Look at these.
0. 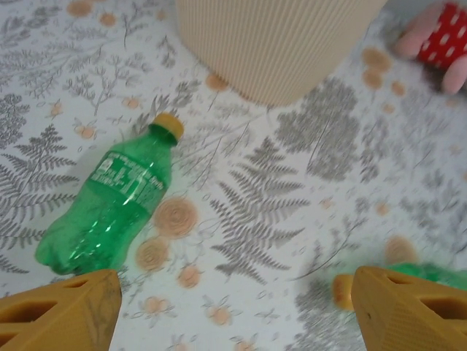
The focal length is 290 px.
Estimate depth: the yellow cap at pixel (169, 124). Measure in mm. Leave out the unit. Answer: 268
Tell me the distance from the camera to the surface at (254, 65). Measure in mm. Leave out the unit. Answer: 300
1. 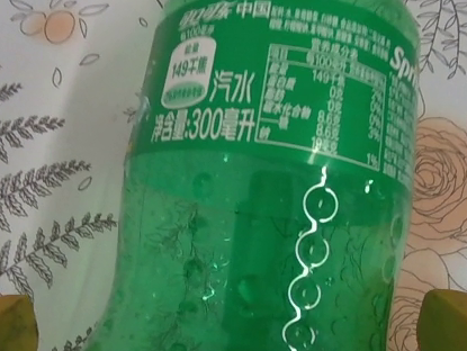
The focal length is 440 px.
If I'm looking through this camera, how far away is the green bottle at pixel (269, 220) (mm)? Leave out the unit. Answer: 72
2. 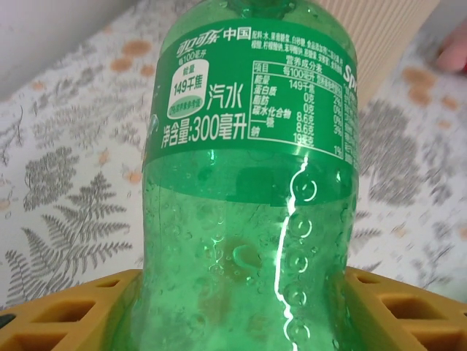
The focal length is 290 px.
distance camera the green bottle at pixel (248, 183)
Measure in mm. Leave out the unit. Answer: 59
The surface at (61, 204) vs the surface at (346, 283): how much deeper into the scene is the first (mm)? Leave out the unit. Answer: 194
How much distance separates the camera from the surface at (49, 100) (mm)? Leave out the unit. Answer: 345
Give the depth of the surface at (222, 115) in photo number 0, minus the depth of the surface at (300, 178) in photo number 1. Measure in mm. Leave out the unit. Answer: 263
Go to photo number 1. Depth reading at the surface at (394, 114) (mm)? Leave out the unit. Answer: 80
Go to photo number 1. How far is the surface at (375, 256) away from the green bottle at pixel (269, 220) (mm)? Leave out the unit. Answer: 20
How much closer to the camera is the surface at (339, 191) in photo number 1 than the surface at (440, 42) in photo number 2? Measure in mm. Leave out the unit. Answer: 378
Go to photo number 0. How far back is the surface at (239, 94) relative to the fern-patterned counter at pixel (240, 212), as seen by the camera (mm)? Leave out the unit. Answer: 58
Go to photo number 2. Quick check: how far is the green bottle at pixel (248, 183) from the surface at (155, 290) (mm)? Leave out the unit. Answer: 30
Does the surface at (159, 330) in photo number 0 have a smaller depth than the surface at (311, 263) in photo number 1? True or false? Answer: False
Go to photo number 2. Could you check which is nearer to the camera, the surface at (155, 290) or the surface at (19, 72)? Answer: surface at (155, 290)
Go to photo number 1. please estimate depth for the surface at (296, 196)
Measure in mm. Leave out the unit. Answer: 72
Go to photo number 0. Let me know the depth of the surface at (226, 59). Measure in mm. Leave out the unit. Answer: 318
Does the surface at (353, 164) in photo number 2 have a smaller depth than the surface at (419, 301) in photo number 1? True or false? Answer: True
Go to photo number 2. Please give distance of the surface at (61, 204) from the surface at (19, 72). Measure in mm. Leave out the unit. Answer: 251
